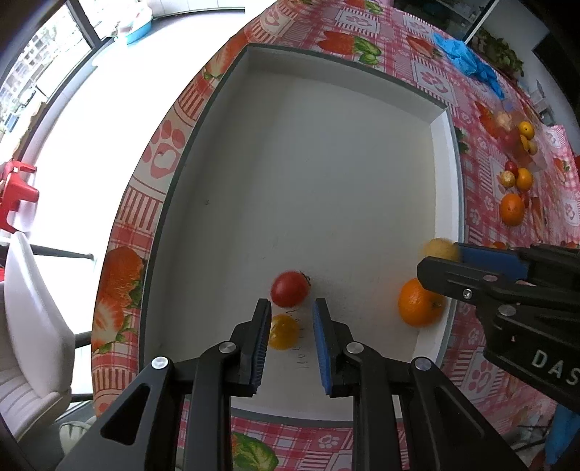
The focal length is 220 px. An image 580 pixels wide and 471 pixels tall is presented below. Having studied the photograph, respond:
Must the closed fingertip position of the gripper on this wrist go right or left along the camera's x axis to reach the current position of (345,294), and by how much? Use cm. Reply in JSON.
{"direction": "right", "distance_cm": 3.9}

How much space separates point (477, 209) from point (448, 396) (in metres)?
0.226

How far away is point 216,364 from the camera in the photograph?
2.71 inches

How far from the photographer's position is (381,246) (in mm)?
166

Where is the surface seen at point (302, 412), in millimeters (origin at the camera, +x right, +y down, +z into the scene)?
(7, 120, 130)

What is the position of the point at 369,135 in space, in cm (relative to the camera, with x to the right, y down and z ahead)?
(7.1, -10.2, 17.8)

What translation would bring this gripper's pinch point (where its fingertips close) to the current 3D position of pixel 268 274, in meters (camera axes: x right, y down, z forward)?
(-0.016, -0.016, 0.026)

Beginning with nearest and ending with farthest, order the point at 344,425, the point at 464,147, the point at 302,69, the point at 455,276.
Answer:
1. the point at 455,276
2. the point at 344,425
3. the point at 302,69
4. the point at 464,147

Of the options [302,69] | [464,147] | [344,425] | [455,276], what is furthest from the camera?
[464,147]

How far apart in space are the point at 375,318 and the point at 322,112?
0.183m

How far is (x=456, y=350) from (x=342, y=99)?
0.277m

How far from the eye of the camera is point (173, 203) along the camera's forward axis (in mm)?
131

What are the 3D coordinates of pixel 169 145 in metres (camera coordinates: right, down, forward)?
(-0.099, -0.082, 0.147)

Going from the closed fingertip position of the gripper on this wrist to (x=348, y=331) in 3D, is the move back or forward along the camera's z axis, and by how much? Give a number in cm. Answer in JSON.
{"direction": "back", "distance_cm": 3.4}

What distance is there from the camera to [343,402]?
5.75 inches

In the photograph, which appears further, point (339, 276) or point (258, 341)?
point (339, 276)

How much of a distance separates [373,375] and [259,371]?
42mm

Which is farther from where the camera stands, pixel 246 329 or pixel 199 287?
pixel 199 287

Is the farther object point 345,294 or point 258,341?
point 345,294

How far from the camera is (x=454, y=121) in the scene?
0.199 meters

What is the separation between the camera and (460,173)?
14.9cm

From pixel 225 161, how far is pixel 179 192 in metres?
0.049

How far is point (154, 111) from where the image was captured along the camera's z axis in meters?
0.176

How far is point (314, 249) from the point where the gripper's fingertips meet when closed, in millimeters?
48

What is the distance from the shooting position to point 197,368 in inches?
2.58

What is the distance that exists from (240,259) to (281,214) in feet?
0.146

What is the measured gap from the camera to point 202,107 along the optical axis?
0.162 meters
